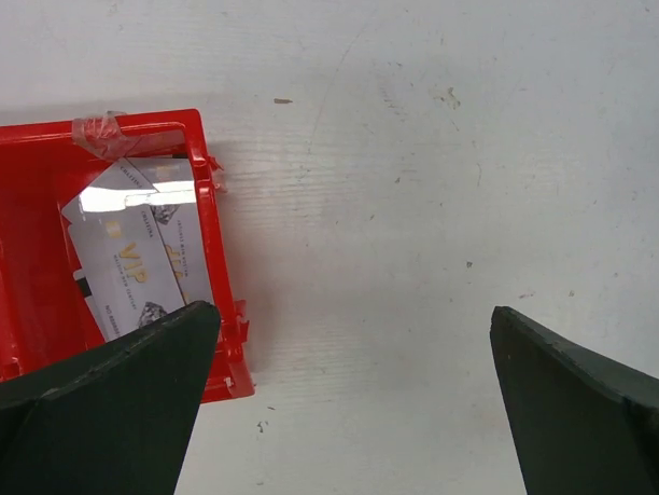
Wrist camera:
left/right shift for the red compartmented tray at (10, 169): left by 19.3 centimetres
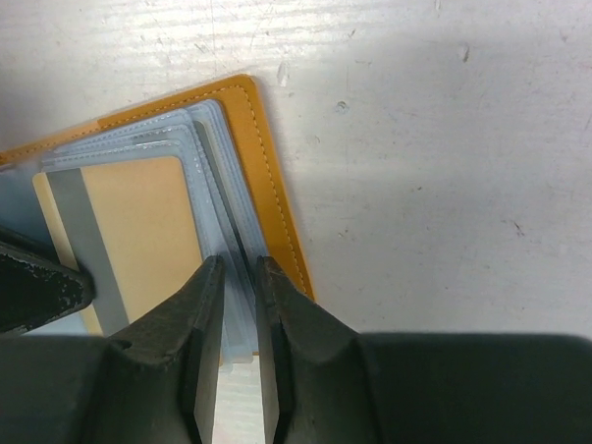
left/right shift for the beige credit card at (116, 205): left by 4.4 centimetres
